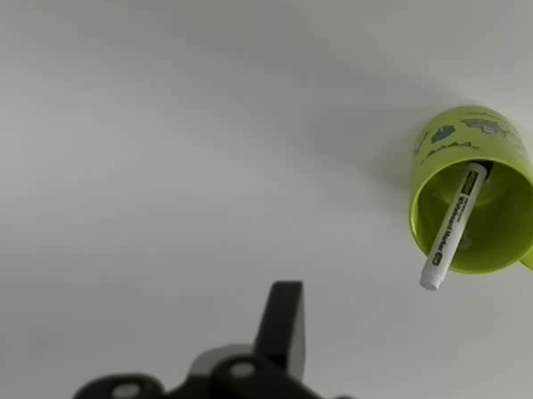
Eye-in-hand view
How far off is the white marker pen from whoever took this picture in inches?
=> 16.2 inches
